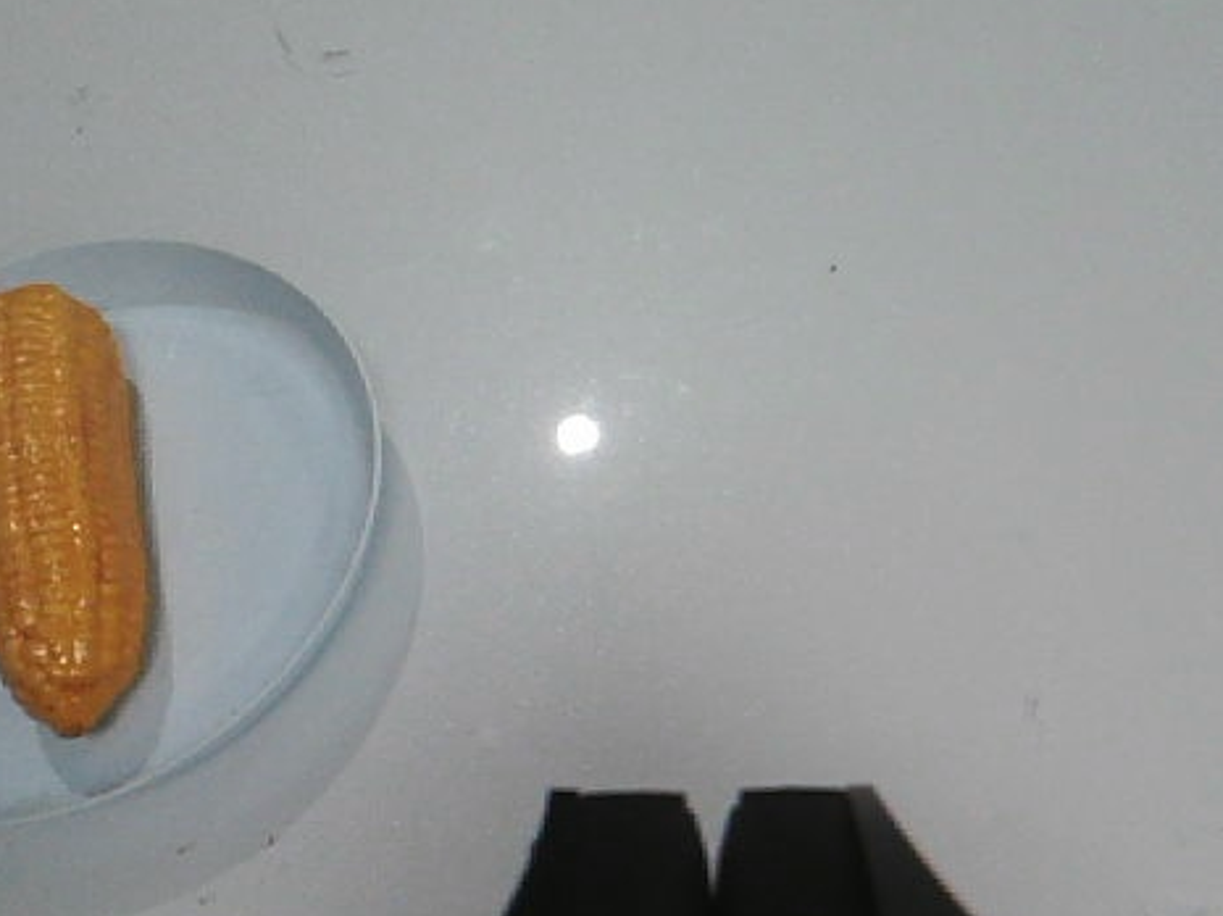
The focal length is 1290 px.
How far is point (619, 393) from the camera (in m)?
0.39
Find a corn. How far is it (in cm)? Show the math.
Location: (46, 504)
Edge pixels: (25, 285), (91, 733)
Apparent size = √((91 − 25)² + (733 − 285)²) = 453 px
Real size ≈ 13.1 cm
Depth = focal length × real size ÷ apparent size = 1290 × 13.1 ÷ 453 = 37.3 cm
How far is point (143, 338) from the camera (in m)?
0.41
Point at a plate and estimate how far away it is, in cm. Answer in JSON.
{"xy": [282, 504], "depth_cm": 38.1}
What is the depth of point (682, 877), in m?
0.10
